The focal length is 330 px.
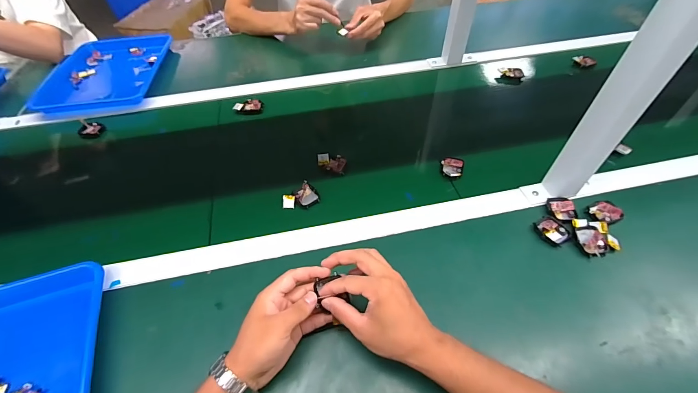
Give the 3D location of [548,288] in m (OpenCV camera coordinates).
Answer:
(0.266, 0.123, 0.434)

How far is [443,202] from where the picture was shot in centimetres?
54.3

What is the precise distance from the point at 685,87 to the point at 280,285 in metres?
1.457

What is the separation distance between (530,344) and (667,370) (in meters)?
0.144

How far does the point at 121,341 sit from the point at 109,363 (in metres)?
0.026

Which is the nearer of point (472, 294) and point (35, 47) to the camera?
point (472, 294)

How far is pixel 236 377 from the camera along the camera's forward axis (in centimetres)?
32.5

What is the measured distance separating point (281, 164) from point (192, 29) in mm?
844

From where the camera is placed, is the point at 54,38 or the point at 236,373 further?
the point at 54,38

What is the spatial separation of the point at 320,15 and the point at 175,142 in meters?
0.707

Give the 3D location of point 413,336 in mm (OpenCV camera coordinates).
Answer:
(64, 139, 322)

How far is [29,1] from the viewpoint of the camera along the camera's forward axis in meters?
0.796

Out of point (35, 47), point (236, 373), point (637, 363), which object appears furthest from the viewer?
point (35, 47)

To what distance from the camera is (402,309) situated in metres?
0.330

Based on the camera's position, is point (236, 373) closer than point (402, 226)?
Yes

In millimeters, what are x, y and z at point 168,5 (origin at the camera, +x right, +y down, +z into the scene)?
(-1114, -1177, 2006)

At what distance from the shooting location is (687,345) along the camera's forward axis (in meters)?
0.379

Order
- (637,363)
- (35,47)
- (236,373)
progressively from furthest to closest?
(35,47) > (637,363) > (236,373)

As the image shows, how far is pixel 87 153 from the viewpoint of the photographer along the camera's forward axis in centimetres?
108.0

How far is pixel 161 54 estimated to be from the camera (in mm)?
821

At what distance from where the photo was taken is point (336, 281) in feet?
1.179

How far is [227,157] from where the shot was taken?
1.245 metres
